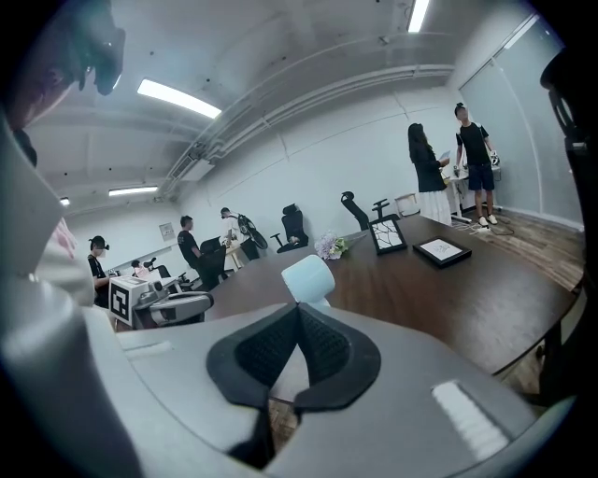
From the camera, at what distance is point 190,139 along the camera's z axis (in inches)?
90.80

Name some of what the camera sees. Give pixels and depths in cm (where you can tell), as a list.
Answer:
- pale blue fan (309,277): 17.4 cm
- dark bench (467,314)

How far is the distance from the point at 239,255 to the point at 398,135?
4.457 metres

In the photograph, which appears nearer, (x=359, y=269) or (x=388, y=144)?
(x=359, y=269)

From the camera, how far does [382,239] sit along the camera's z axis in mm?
491

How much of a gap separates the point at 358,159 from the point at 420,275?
260.7 centimetres

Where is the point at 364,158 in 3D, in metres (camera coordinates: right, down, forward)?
(1.192, -1.369, 2.251)

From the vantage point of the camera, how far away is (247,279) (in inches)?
28.38

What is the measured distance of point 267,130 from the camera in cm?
268.3

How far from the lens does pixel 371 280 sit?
0.358 meters

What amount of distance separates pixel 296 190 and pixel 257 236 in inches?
48.34

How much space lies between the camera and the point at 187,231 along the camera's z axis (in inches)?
84.50

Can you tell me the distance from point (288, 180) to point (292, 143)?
783 millimetres

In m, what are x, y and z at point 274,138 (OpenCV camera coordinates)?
(-0.528, -2.051, 2.693)

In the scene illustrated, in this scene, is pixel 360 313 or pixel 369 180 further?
pixel 369 180

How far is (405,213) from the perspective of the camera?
1.765 meters

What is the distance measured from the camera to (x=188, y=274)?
400.3 cm

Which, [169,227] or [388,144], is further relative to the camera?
[169,227]
